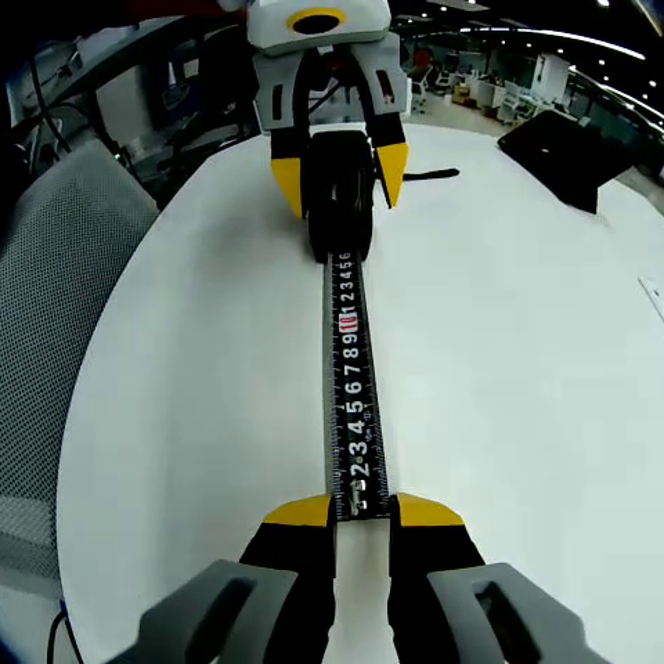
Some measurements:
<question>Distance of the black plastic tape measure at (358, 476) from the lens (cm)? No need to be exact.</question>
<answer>about 12 cm</answer>
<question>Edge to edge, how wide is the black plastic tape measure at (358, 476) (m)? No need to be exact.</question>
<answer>about 0.02 m</answer>
